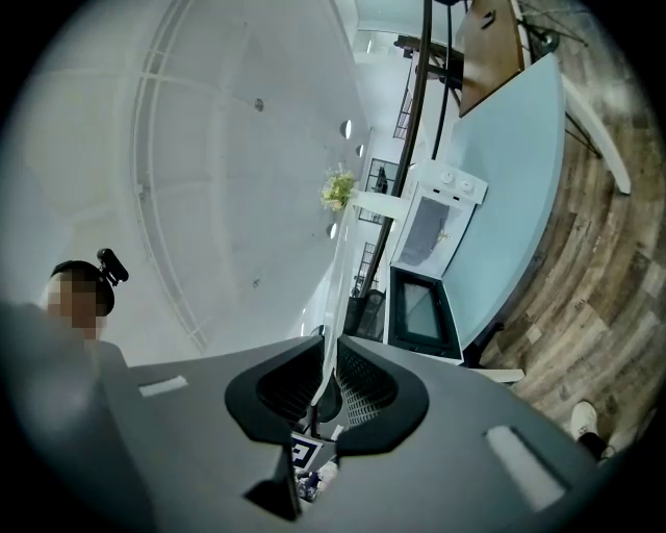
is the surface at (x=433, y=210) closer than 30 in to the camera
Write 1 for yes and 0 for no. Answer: 1
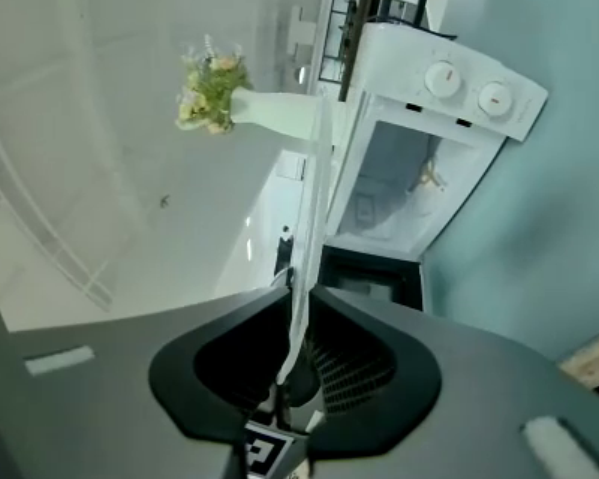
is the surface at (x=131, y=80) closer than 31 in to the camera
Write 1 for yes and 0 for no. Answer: 0
